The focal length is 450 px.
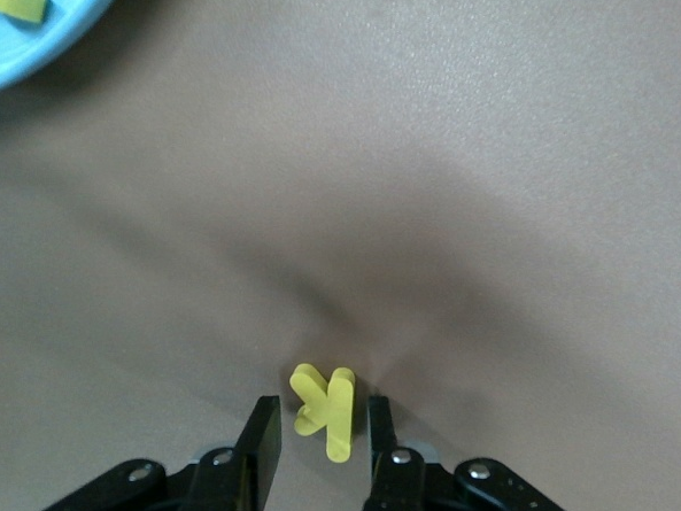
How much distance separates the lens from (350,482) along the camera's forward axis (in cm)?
16.7

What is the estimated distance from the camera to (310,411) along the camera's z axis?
15.6 cm

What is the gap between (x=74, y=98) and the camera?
14.5 centimetres

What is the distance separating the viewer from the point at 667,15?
0.12m

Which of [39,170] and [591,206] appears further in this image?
[39,170]

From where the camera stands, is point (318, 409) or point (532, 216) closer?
point (532, 216)

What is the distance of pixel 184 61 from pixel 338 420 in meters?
0.13

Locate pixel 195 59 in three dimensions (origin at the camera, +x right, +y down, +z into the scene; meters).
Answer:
(-0.045, -0.061, 0.137)

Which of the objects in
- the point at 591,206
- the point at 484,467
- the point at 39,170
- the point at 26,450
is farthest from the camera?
the point at 26,450

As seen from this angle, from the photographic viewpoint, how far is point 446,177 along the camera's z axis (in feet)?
0.45

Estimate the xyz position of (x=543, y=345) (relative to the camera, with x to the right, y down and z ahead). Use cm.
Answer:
(6.7, 2.9, 14.4)

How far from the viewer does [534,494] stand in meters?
0.10

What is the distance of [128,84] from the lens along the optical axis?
0.14m

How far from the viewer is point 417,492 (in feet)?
0.32

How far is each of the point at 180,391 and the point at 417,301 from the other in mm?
95

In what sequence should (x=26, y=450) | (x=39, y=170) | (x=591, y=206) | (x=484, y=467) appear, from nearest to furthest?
1. (x=484, y=467)
2. (x=591, y=206)
3. (x=39, y=170)
4. (x=26, y=450)

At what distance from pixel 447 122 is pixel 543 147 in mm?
30

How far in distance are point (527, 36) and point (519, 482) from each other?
0.12 meters

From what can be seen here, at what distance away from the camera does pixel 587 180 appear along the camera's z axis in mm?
131

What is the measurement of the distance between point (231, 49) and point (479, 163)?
3.27 inches

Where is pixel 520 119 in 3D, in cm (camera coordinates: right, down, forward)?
(5.3, -4.0, 12.9)

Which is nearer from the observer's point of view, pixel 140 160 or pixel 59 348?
pixel 140 160

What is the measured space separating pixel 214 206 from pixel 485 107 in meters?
0.09
